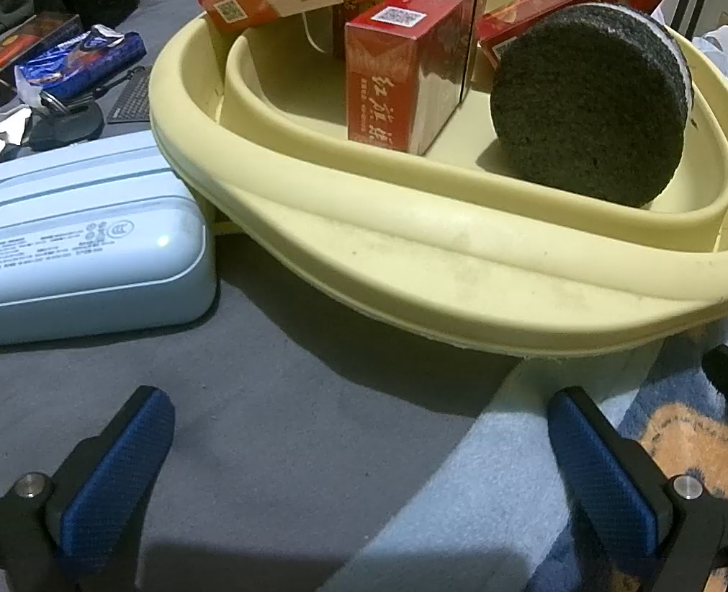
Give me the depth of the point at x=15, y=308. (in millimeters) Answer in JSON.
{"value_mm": 90}
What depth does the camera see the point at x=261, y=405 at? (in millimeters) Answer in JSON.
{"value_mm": 104}
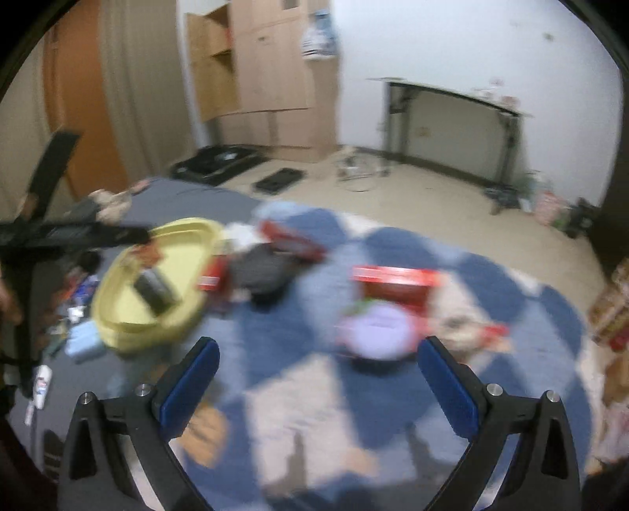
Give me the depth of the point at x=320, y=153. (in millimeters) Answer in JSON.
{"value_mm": 1743}
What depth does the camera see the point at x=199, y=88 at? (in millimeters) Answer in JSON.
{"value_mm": 1511}
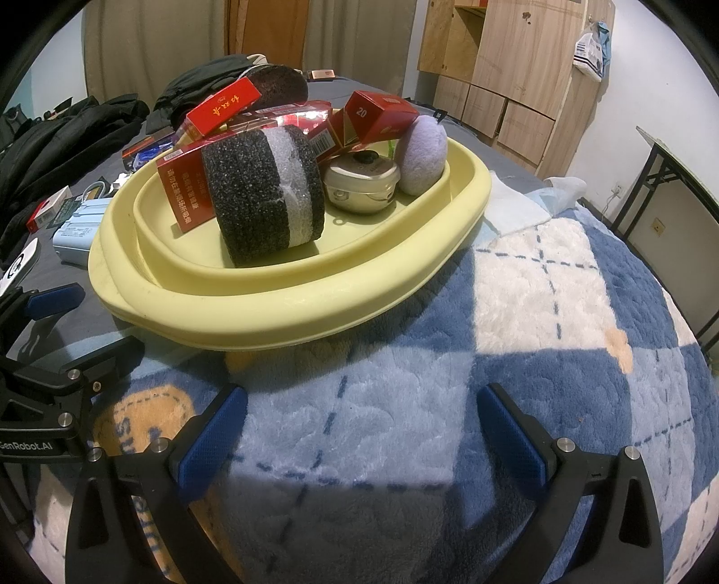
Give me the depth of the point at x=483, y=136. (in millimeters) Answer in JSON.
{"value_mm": 1415}
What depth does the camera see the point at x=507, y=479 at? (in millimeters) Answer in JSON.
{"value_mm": 84}
